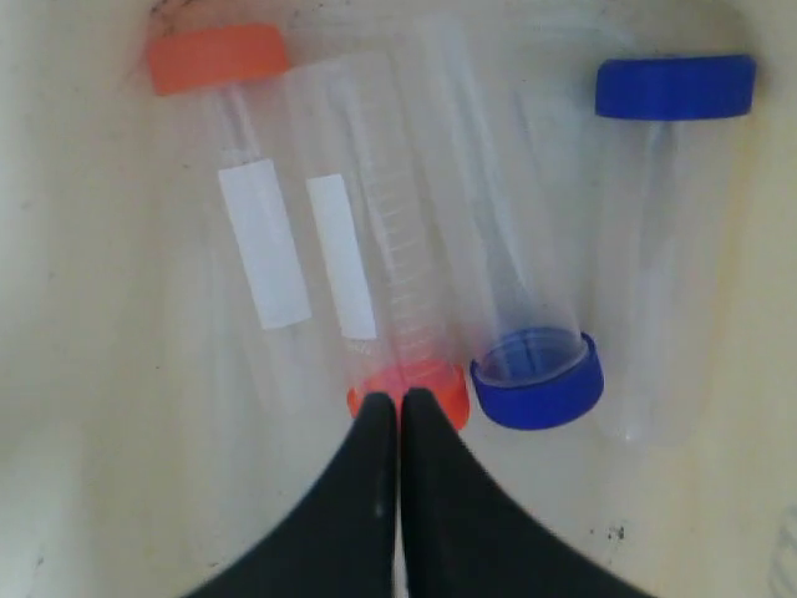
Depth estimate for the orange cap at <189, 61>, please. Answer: About 14.8 centimetres from the camera.
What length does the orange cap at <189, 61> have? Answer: Maybe 3.5 centimetres.
